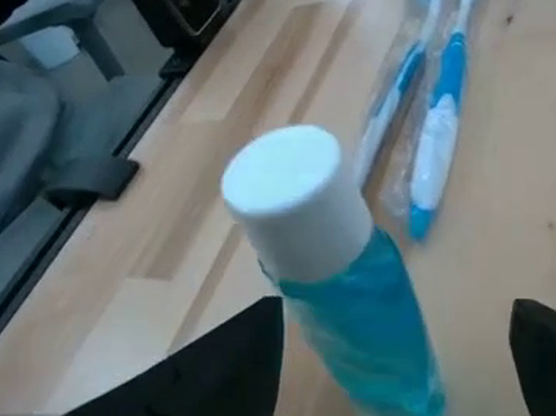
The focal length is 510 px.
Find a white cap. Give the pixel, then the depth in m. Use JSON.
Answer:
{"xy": [303, 211], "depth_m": 0.078}

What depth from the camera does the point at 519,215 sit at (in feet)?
0.536

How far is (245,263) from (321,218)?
0.129 m

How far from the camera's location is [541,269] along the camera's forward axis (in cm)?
14.7

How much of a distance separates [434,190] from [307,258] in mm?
110

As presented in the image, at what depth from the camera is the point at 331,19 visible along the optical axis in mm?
309

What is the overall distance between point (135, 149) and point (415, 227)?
0.614 feet

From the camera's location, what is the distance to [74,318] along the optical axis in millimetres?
230

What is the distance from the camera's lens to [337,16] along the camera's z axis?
0.309m

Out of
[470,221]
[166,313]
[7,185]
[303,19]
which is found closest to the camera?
[470,221]

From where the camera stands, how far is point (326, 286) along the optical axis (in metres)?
0.087

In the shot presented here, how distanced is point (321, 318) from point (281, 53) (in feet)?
0.792

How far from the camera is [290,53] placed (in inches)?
11.90

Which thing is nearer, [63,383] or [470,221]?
[470,221]

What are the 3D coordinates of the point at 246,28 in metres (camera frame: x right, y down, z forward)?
(-0.019, -0.119, 0.348)

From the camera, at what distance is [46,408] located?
0.202 m

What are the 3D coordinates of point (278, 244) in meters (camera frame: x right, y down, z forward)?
(0.000, 0.006, 0.082)

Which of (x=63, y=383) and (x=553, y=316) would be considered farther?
(x=63, y=383)
